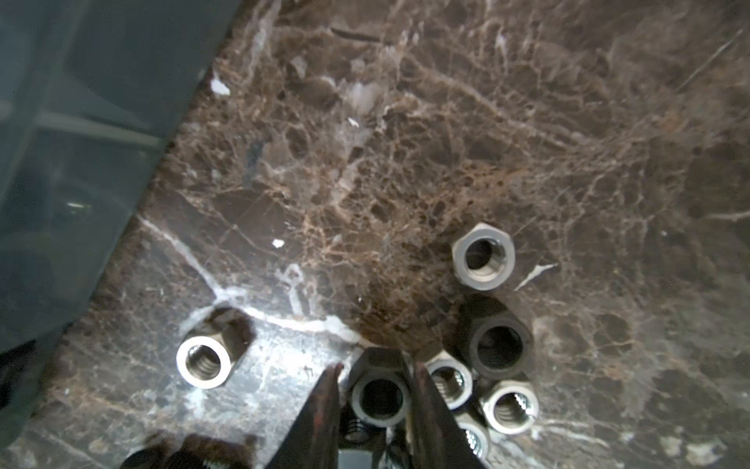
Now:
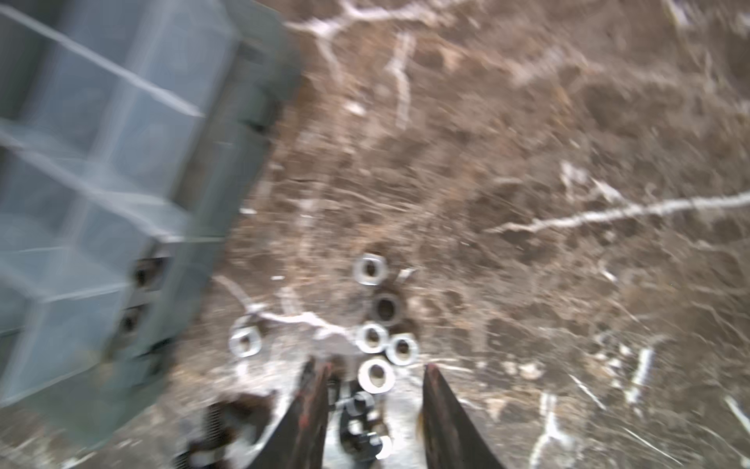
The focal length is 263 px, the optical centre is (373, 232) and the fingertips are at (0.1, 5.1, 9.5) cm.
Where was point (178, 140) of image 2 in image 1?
out of view
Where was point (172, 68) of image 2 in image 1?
out of view
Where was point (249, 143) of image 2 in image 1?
out of view
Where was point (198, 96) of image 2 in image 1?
out of view
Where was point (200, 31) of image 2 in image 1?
out of view
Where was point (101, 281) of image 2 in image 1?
out of view
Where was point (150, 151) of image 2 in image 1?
out of view
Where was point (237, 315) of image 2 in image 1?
[192, 304]
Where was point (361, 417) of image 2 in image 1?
out of view
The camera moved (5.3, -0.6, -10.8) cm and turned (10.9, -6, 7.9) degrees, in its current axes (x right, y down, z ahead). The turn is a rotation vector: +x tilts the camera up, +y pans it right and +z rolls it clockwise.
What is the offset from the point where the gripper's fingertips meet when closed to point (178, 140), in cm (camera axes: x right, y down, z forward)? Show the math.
Same point in image 1: out of view, so can't triangulate
Estimated depth ≈ 20.4 cm
Right of the camera ≈ -15.2 cm
Down from the camera ≈ -6.7 cm
Offset = (right, down, depth) − fingertips = (-15.2, -6.7, 20.4) − (0.1, 5.1, 9.5) = (-15.3, -11.8, 10.9) cm
Between the fingers? no
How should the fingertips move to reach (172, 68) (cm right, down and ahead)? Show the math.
Same point in image 1: out of view, so can't triangulate
Estimated depth ≈ 17.7 cm
Right of the camera ≈ -13.6 cm
Down from the camera ≈ -10.3 cm
Offset = (right, down, depth) − fingertips = (-13.6, -10.3, 17.7) − (0.1, 5.1, 9.5) = (-13.7, -15.4, 8.2) cm
Between the fingers? no
